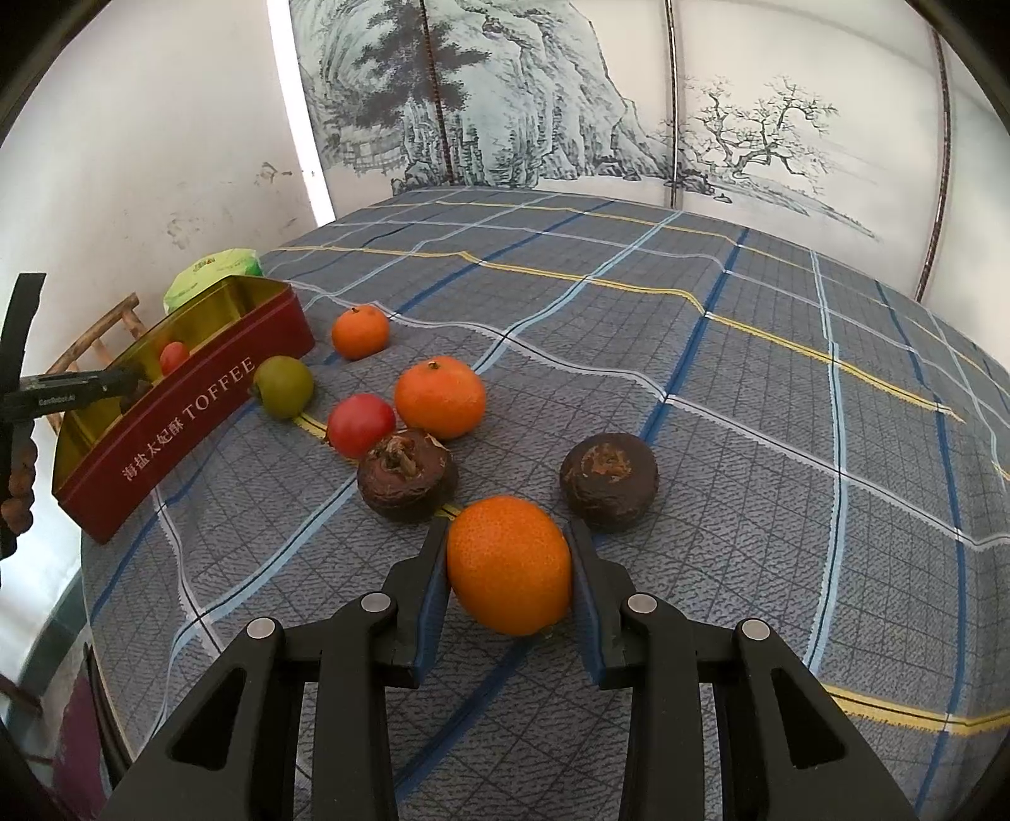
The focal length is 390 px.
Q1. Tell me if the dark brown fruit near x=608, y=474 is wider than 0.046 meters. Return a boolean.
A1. False

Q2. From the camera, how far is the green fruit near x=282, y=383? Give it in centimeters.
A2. Close to 18.7 centimeters.

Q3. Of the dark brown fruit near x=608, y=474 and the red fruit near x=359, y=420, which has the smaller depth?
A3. I'd say the dark brown fruit.

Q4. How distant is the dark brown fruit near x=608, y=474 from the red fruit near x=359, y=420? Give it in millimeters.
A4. It comes to 104 millimeters.

